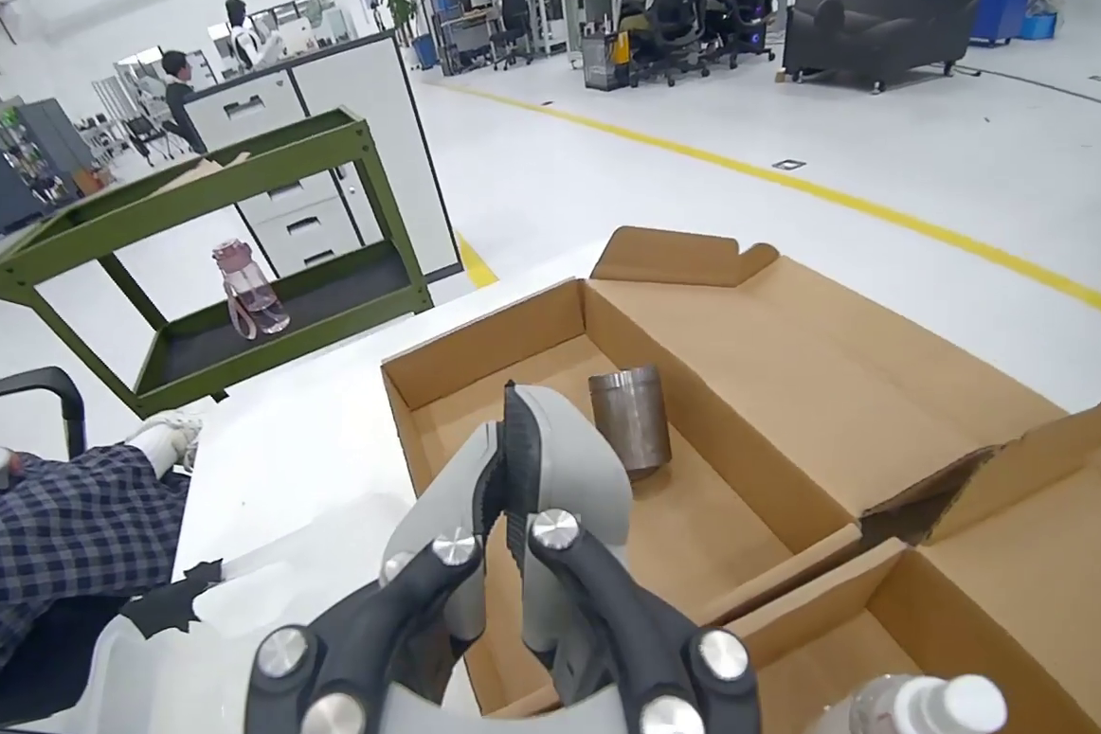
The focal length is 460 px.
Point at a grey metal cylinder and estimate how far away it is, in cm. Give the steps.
Position in the image: (630, 419)
Opposite edges: (622, 371), (640, 478)
Span in the image = √((640 − 622)² + (478 − 371)²) = 109 px
Real span ≈ 7.9 cm
Depth = focal length × real span / span in the image = 460 × 7.9 / 109 = 33.3 cm
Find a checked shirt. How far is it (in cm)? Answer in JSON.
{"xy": [38, 541], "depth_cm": 41.6}
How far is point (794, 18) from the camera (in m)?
2.863
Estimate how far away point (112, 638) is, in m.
0.249
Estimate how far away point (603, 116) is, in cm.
329.4
